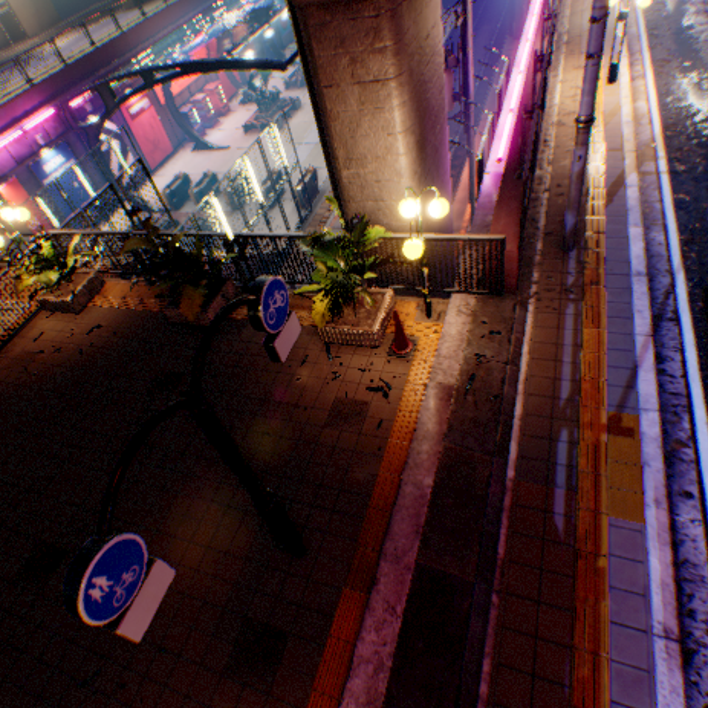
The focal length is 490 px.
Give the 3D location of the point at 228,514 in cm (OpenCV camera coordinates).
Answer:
(-171, 216, 660)

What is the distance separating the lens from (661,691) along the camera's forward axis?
480cm

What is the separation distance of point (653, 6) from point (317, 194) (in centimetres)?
1475

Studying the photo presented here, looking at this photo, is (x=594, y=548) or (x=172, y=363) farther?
(x=172, y=363)

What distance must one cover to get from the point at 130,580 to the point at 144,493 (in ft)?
13.6

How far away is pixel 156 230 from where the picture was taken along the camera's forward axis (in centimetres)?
799

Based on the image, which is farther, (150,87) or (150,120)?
(150,120)

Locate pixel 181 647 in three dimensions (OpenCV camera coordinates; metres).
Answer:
(-1.99, 3.34, 5.60)

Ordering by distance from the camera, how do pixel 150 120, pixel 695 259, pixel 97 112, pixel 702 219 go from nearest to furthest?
pixel 695 259, pixel 702 219, pixel 97 112, pixel 150 120

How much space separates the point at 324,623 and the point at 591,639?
108 inches

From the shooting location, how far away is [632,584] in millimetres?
5412

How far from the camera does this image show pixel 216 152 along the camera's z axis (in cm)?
3090

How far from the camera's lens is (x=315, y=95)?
26.7ft

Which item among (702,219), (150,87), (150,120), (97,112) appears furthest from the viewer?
(150,120)

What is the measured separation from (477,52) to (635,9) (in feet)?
74.1

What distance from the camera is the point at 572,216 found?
27.9 ft

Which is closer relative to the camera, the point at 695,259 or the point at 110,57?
the point at 695,259

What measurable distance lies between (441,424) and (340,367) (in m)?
1.97

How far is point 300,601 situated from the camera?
18.7 ft

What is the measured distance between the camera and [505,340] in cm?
786

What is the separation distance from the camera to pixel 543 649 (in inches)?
204

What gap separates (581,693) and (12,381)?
1036 centimetres

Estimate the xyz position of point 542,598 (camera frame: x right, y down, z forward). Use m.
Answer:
(2.01, 2.62, 5.47)
